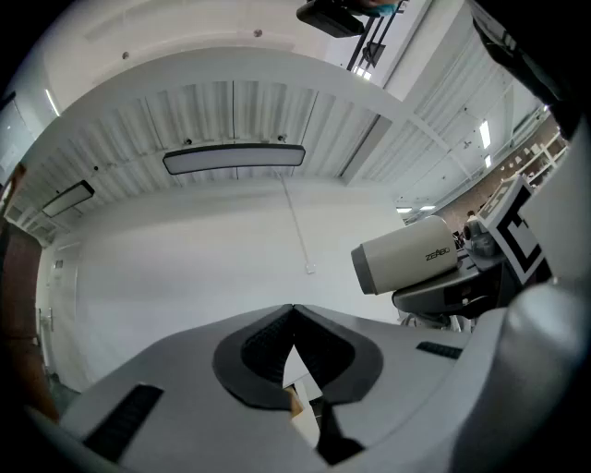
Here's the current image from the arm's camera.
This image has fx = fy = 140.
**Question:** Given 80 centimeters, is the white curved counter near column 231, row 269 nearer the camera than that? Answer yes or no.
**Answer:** no

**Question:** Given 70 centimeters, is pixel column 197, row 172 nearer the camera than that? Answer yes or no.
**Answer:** no

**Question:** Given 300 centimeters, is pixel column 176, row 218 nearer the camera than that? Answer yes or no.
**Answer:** yes

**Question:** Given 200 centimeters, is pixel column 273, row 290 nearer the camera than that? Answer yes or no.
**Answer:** yes

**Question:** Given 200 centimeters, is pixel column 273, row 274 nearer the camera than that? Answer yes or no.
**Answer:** yes

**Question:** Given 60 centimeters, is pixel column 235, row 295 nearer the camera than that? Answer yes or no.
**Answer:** no

